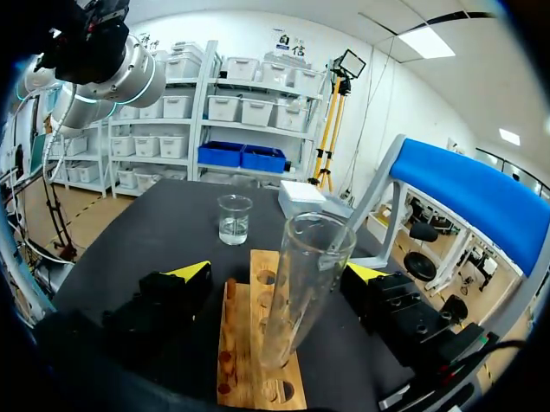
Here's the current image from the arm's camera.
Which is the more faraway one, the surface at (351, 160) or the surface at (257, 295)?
the surface at (351, 160)
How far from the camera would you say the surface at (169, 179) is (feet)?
approximately 1.9 ft
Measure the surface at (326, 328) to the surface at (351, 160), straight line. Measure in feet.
approximately 8.2 ft
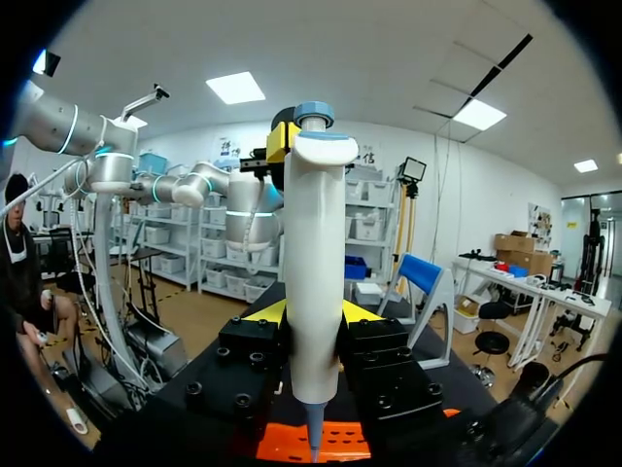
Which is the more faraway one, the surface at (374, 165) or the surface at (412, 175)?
the surface at (374, 165)
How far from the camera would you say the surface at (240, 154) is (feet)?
approximately 9.4 ft
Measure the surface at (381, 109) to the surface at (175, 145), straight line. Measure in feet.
approximately 11.8 ft
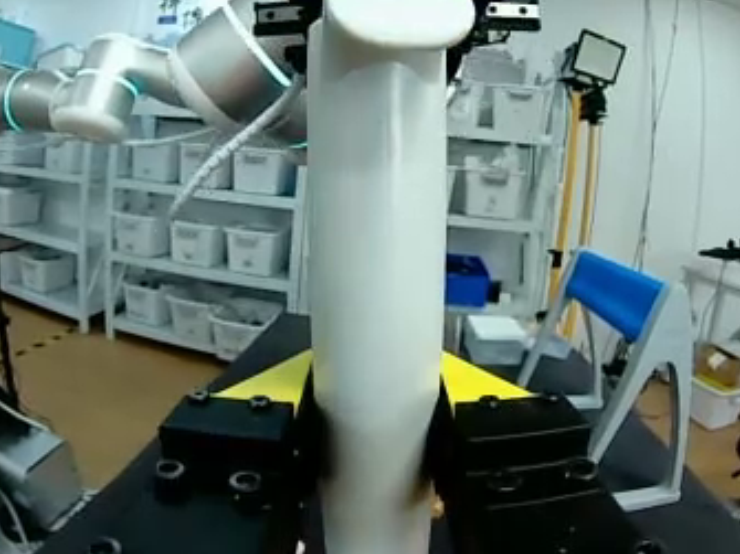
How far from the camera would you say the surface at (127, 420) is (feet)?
approximately 5.8 ft
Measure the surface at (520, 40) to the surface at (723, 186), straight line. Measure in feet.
approximately 5.7 ft
